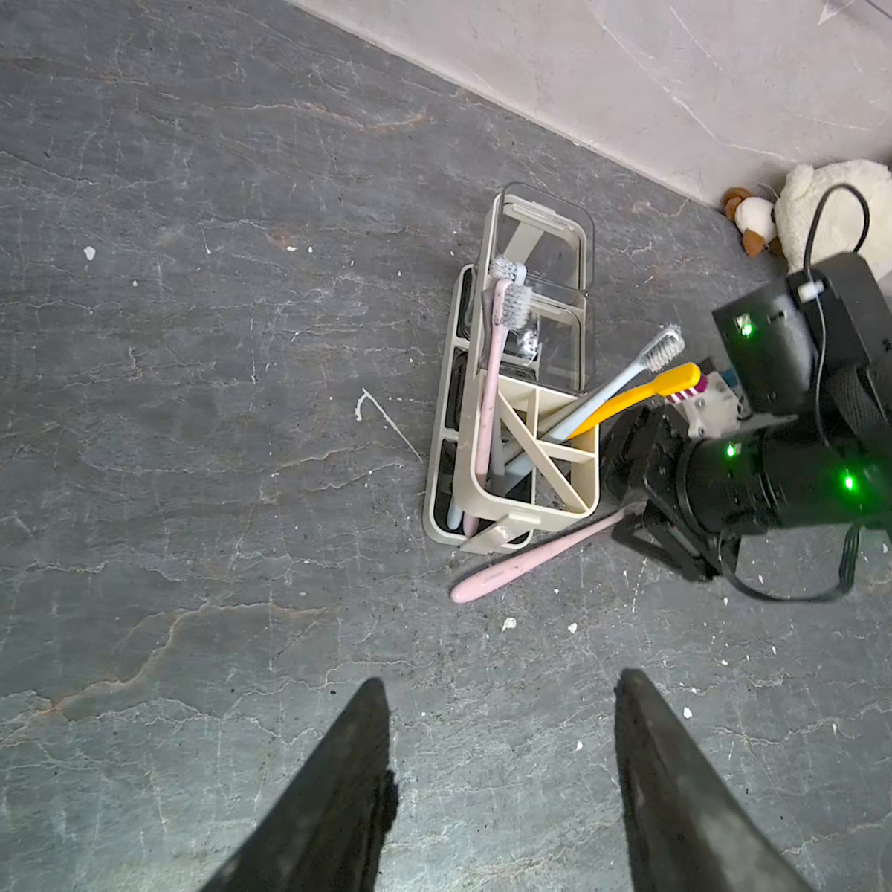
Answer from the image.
In image terms, is the toothbrush at pixel (534, 560) left of the end effector? -> No.
Estimate how much forward motion is left before the fingertips draw even with the toothbrush at pixel (534, 560). A rough figure will do. Tell me briefly. -> Close to 24 centimetres.
